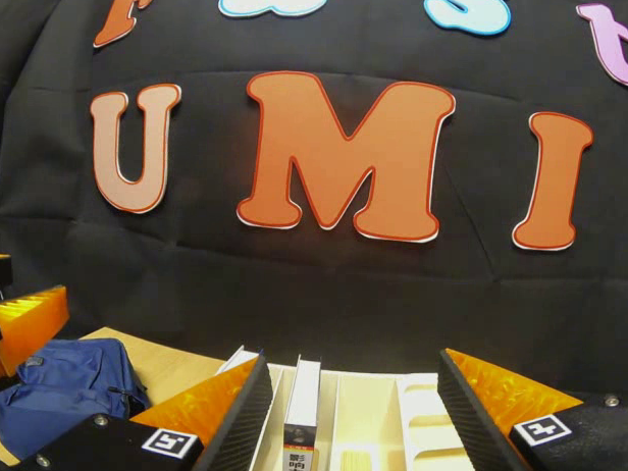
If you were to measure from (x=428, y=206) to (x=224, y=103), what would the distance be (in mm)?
411

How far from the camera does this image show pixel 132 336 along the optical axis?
719mm

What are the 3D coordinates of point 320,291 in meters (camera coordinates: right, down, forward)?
(0.011, 0.118, 0.599)

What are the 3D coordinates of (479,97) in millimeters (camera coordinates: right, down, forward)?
(276, -263, 451)

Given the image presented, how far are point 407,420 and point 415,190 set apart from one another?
39.1 cm

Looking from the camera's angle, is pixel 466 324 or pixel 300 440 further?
pixel 466 324

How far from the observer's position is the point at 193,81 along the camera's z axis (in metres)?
0.523

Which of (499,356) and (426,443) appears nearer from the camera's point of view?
(426,443)

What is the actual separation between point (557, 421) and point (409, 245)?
494 millimetres

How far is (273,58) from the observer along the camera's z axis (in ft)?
1.614

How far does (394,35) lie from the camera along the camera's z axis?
45.2 cm

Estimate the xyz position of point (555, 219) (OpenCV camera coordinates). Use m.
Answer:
(0.441, -0.027, 0.479)

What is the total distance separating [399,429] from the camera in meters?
0.326

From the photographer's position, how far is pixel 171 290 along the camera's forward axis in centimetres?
66.2

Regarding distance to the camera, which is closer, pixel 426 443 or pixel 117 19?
pixel 426 443

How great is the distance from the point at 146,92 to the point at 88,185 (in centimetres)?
29.0

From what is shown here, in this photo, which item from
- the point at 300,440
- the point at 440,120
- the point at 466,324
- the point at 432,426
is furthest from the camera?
the point at 466,324

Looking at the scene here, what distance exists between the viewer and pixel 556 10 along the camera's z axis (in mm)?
367

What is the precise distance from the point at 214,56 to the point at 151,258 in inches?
19.01

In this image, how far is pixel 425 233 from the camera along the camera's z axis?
527 millimetres

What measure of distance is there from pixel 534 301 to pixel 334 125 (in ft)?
1.781

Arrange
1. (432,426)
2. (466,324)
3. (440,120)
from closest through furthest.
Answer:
(432,426), (440,120), (466,324)

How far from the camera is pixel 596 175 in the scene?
1.448 feet
